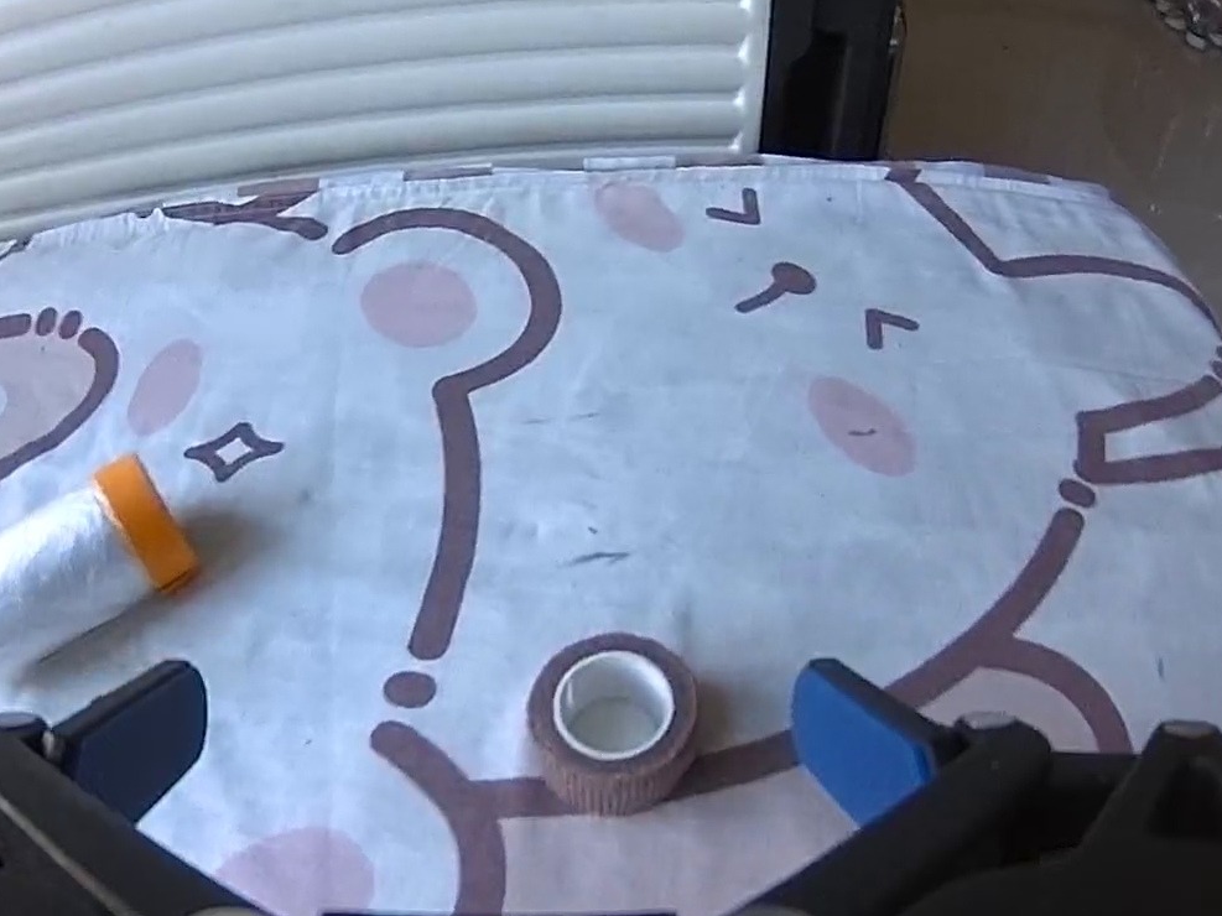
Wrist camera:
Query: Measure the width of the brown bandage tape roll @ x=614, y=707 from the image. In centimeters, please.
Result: For the brown bandage tape roll @ x=614, y=707, the width is 4.1 cm.
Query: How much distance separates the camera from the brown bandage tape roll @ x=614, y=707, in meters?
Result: Along the camera's viewing axis, the brown bandage tape roll @ x=614, y=707 is 0.226 m out.
